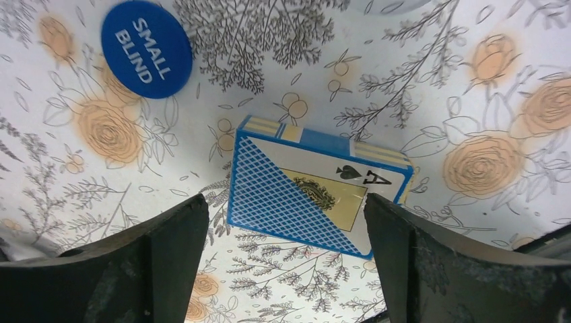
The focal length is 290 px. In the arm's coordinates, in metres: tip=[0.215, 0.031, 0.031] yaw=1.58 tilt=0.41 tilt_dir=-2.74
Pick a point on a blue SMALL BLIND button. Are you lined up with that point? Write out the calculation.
Blue SMALL BLIND button: at (147, 52)
Spot straight below the gripper: (288, 194)
Gap right in the image ≈ -0.077 m
Gap up in the image ≈ 0.068 m
Image right, in the arm's axes = (cos(yaw), sin(yaw)) = (cos(1.58), sin(1.58)) = (-0.009, 1.000)
Image up, in the arm's axes = (-sin(yaw), cos(yaw)) = (-1.000, -0.009)
Move = gap right × image right + gap up × image up = -0.077 × (-0.009, 1.000) + 0.068 × (-1.000, -0.009) = (-0.067, -0.078) m
Goal = tip + move = (0.215, 0.031) + (-0.067, -0.078) = (0.148, -0.047) m
Distance to move = √((-0.067)² + (-0.078)²) = 0.103 m
Lined up (within 0.02 m)? 0.103 ≥ 0.02, so no
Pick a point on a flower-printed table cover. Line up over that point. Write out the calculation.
Flower-printed table cover: at (433, 80)
Spot straight below the gripper: (288, 194)
Gap right in the image ≈ 0.067 m
Gap up in the image ≈ 0.056 m
Image right, in the arm's axes = (cos(yaw), sin(yaw)) = (cos(1.58), sin(1.58)) = (-0.009, 1.000)
Image up, in the arm's axes = (-sin(yaw), cos(yaw)) = (-1.000, -0.009)
Move = gap right × image right + gap up × image up = 0.067 × (-0.009, 1.000) + 0.056 × (-1.000, -0.009) = (-0.057, 0.066) m
Goal = tip + move = (0.215, 0.031) + (-0.057, 0.066) = (0.158, 0.097) m
Distance to move = √((-0.057)² + 0.066²) = 0.087 m
Lined up to begin with (within 0.02 m)? 0.087 ≥ 0.02, so no
